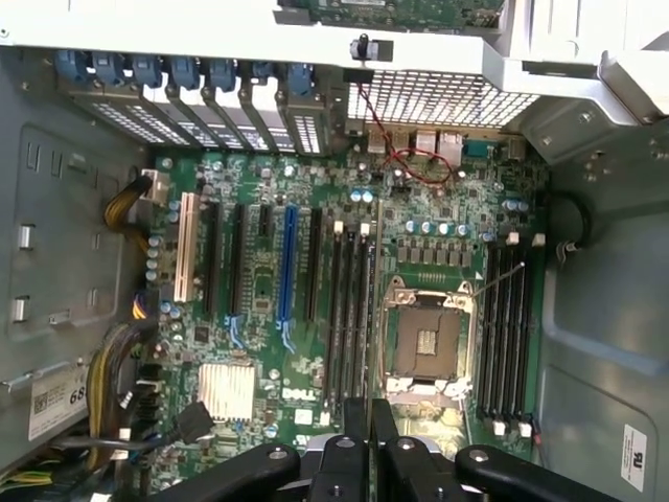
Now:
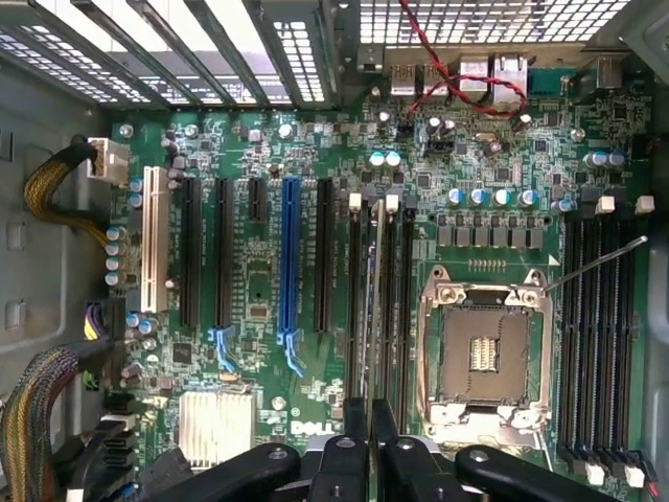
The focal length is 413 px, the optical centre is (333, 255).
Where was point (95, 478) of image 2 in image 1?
[132, 426]
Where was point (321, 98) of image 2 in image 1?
[317, 150]
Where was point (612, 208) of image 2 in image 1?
[516, 241]
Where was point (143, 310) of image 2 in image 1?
[176, 299]
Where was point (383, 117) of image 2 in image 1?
[361, 167]
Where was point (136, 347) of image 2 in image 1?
[165, 329]
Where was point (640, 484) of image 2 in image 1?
[528, 435]
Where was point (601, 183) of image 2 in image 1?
[513, 222]
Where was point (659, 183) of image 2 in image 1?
[553, 224]
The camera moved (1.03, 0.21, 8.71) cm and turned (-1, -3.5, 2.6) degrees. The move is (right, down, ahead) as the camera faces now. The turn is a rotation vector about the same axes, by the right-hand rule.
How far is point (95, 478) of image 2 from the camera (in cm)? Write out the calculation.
Match in image 1: (132, 426)
Lens distortion: small
Corrected for the turn = (132, 426) rotated by (1, 3.5, -2.6) degrees = (171, 421)
Disparity in x = 171 − 95 = 76 px
Pixels from centre = 171 − 333 = -162 px
Depth = (focal length × move right − pixels from centre × move ahead) / disparity = (413 × 1.03 − (-162) × 8.71) / 76 = (425.39 − (-1411.02)) / 76 = 1836.41 / 76 = 24.2 cm
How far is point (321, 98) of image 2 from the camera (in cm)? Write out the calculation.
Match in image 1: (317, 150)
Lens distortion: small
Corrected for the turn = (317, 150) rotated by (1, 3.5, -2.6) degrees = (337, 143)
Disparity in y = 143 − 98 = 45 px
Pixels from centre = 143 − 255 = -112 px
Depth = (focal length × move down − pixels from centre × move ahead) / disparity = (413 × 0.21 − (-112) × 8.71) / 45 = (86.73 − (-975.52)) / 45 = 1062.25 / 45 = 23.6 cm
